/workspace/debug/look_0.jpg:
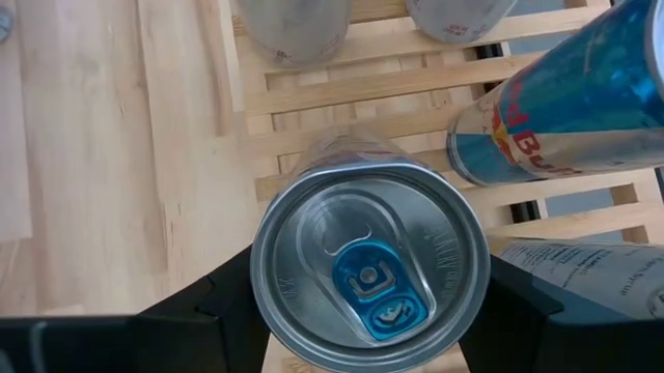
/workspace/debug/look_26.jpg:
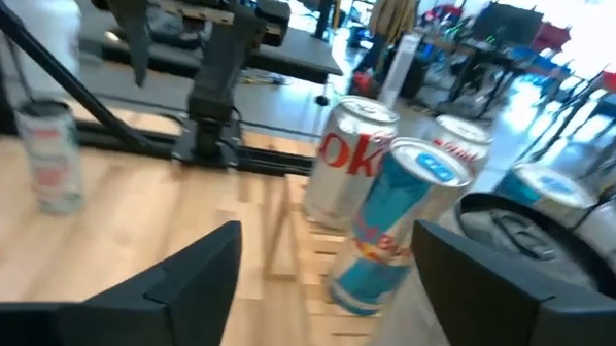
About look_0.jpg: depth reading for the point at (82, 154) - 366 millimeters
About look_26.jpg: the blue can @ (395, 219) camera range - 210 millimeters
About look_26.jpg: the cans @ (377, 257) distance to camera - 227 millimeters
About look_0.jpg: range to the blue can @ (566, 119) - 111 millimeters
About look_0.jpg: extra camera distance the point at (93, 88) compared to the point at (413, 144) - 163 millimeters
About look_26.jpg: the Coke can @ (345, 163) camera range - 298 millimeters
